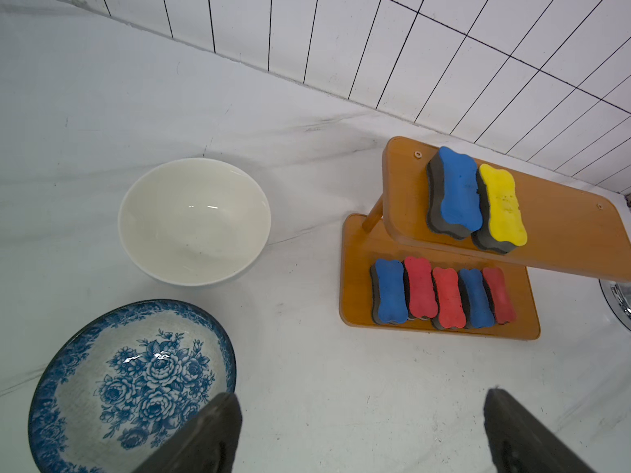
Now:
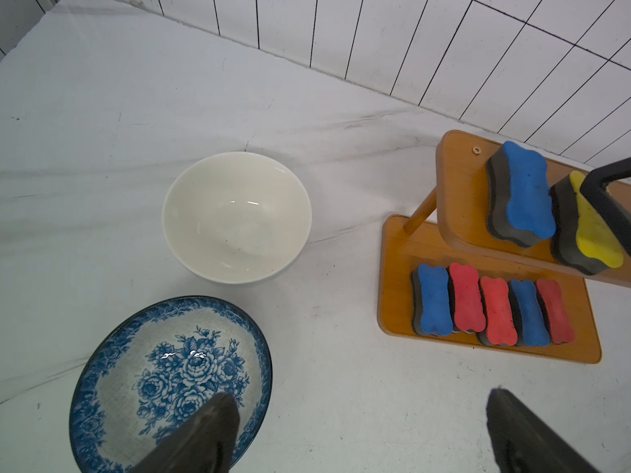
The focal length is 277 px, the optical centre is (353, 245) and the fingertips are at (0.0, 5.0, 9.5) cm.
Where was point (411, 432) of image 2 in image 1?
[373, 414]
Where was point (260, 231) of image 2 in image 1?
[221, 234]
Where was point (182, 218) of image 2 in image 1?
[139, 224]
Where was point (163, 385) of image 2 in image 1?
[126, 389]
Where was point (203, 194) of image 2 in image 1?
[161, 199]
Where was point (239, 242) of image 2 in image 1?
[200, 245]
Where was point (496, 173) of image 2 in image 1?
[434, 174]
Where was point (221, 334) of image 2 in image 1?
[184, 335]
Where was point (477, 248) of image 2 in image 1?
[420, 242]
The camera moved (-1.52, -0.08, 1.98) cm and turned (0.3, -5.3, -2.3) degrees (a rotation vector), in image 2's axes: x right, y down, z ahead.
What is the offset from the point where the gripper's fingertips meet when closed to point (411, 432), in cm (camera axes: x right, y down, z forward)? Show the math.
Same point in image 1: (373, 414)
Lens distortion: small
With the camera's turn undone = (373, 414) rotated by (-0.3, 5.3, 2.3) degrees = (392, 419)
Disparity in x = 392 - 411 = -19 px
Pixels from centre = 392 - 353 = 39 px
Depth = (focal length × move right - pixels from centre × move ahead) / disparity = (277 × (-1.52) - 39 × 1.98) / (-19) = (-421.04 - 77.22) / (-19) = -498.26 / (-19) = 26.2 cm
Right of the camera ≈ 5.4 cm
Down from the camera ≈ 16.6 cm
Offset = (right, down, depth) - fingertips = (5.4, 16.6, 26.2) - (0.0, 5.0, 9.5) = (5.4, 11.6, 16.7) cm
If I closed now, would that point be between the fingertips? no
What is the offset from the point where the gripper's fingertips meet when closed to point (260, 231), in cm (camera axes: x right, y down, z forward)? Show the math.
Same point in image 1: (221, 234)
Lens distortion: small
With the camera's turn undone = (221, 234) rotated by (-0.3, 5.3, 2.3) degrees = (252, 231)
Disparity in x = 252 - 260 = -8 px, too small to triangulate
Depth ≈ 28.8 cm
Right of the camera ≈ -9.7 cm
Down from the camera ≈ -1.3 cm
Offset = (right, down, depth) - fingertips = (-9.7, -1.3, 28.8) - (0.0, 5.0, 9.5) = (-9.7, -6.3, 19.3) cm
If I closed now, would that point be between the fingertips? no
